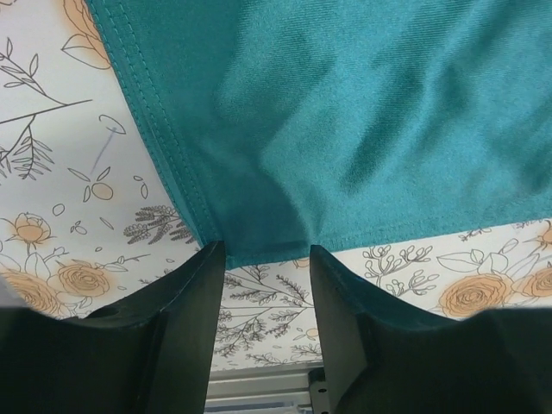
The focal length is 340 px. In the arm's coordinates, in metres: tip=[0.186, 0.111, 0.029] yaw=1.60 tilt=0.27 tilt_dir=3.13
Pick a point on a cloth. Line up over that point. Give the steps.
Cloth: pixel (334, 124)
Spot straight below the gripper: (266, 232)
Offset right in the image ~ 0.027 m
Offset up in the image ~ 0.052 m
Image right, in the arm's axes = (cos(yaw), sin(yaw)) = (cos(1.60), sin(1.60)) = (-0.029, 1.000)
Image up, in the arm's axes = (-sin(yaw), cos(yaw)) = (-1.000, -0.029)
Move = offset right * image right + offset up * image up = 0.027 * (-0.029, 1.000) + 0.052 * (-1.000, -0.029) = (-0.053, 0.025) m
New position = tip + move = (0.186, 0.111) + (-0.053, 0.025) = (0.133, 0.136) m
Length of the move = sqrt((-0.053)**2 + 0.025**2) = 0.059 m
Already lined up (within 0.02 m)? 0.059 >= 0.02, so no
